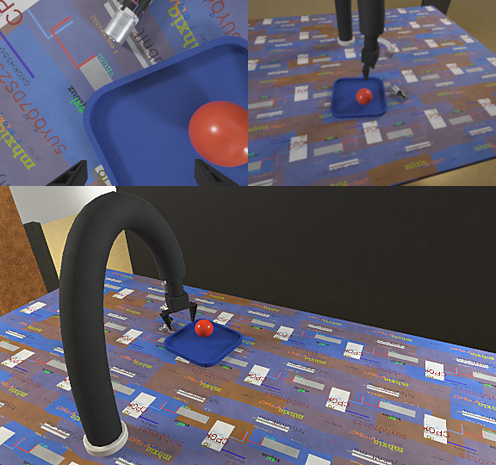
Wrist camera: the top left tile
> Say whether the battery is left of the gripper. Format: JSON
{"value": true}
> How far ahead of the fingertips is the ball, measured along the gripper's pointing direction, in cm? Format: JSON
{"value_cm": 1.8}
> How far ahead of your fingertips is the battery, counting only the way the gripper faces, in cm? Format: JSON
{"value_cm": 5.0}
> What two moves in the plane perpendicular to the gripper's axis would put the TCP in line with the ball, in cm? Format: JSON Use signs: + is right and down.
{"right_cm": 6.3, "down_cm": -1.6}
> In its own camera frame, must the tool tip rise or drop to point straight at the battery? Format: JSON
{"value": "up"}
